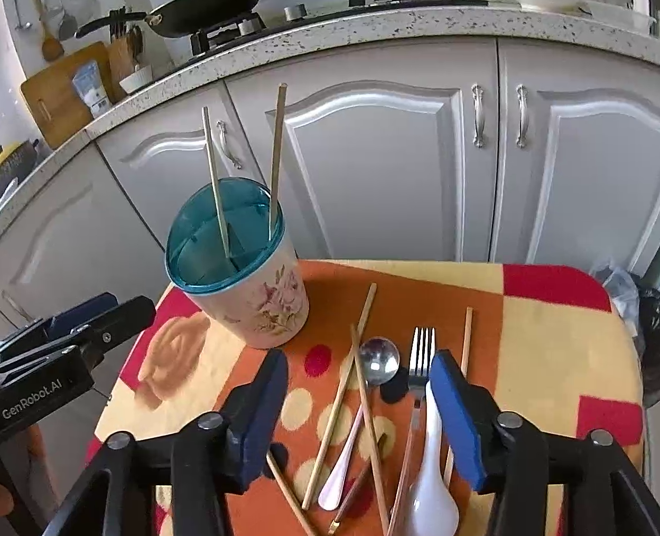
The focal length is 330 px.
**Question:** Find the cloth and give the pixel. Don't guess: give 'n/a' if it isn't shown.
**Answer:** column 535, row 338

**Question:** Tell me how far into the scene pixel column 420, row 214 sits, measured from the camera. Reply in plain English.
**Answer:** About 590 millimetres.

